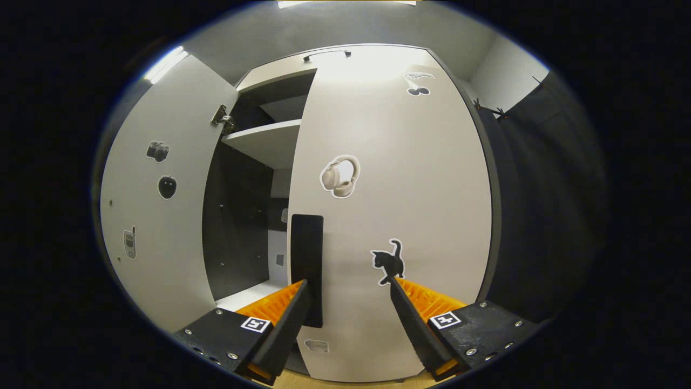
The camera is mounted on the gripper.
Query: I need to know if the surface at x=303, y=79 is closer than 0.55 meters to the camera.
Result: Yes
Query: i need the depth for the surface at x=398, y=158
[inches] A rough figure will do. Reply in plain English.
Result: The surface at x=398, y=158 sits 7 inches from the camera.
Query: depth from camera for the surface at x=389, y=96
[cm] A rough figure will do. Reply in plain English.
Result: From the viewpoint of this photo, the surface at x=389, y=96 is 21 centimeters away.
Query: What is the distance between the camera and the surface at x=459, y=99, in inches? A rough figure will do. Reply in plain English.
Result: The surface at x=459, y=99 has a depth from the camera of 8 inches.
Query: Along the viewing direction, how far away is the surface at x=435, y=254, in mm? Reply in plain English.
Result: The range from the camera to the surface at x=435, y=254 is 164 millimeters.
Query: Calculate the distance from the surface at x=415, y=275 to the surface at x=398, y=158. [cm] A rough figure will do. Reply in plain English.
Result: distance from the surface at x=415, y=275 to the surface at x=398, y=158 is roughly 15 centimeters
